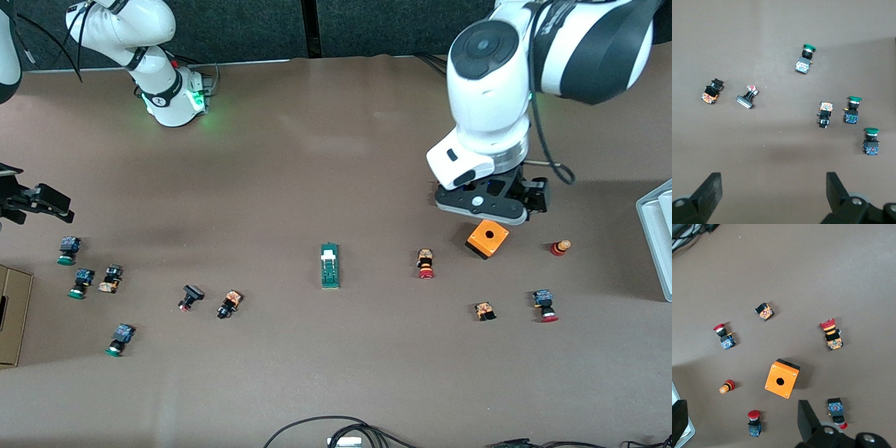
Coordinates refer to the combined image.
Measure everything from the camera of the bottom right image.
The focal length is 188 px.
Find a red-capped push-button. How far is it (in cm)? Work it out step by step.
Position in the image: (754, 422)
Endpoints: (754, 410), (754, 436)
Size in the image = 436 - 410 = 26 px
Actual size ≈ 8.3 cm
Depth = focal length * actual size / size in the image = 188 * 8.3 / 26 = 60.0 cm
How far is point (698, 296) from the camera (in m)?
0.619
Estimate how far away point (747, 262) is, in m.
0.539
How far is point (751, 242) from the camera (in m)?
0.524
